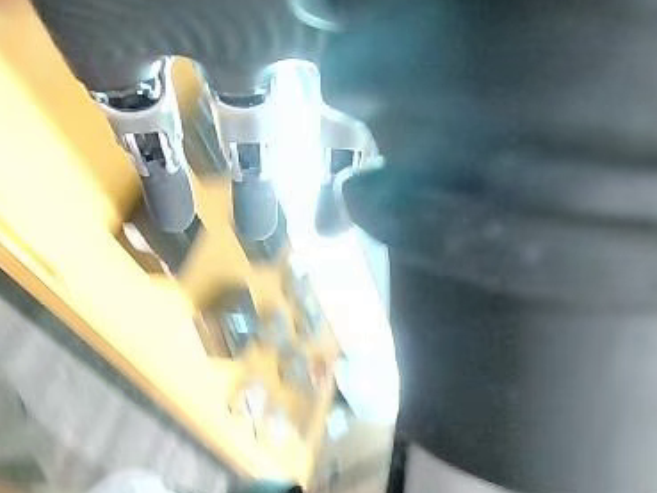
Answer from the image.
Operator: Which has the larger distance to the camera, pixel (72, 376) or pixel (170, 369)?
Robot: Farther: pixel (72, 376)
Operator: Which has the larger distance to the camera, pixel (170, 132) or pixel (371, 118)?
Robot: Farther: pixel (170, 132)
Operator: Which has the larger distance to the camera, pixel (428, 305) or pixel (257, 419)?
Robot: Farther: pixel (257, 419)
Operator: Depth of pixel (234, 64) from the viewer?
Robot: Pixel (234, 64) sits about 9.2 cm away.
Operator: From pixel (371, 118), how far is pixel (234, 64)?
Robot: Estimated: 3.4 cm.
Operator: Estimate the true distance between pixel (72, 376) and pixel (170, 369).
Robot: 24.3 cm
